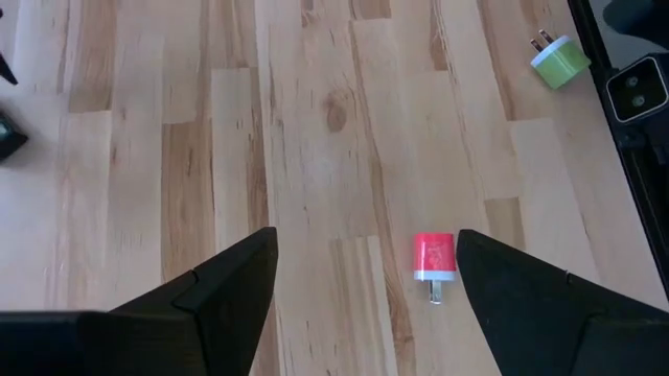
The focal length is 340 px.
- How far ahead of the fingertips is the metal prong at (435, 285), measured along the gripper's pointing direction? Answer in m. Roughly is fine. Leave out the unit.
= 0.12
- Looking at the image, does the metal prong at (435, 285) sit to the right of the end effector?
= yes
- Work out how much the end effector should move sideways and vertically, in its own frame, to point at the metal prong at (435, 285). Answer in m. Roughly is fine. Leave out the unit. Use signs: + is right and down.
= (0.06, 0.10)
